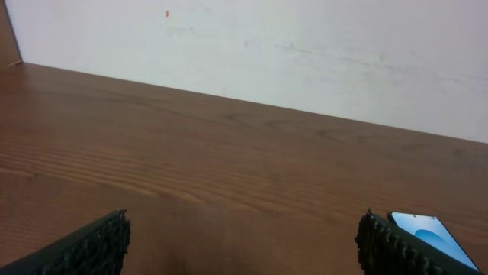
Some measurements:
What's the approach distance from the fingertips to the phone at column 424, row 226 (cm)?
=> 18.0 cm
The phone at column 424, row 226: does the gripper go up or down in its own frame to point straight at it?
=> Down
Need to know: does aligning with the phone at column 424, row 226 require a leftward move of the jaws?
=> Nope
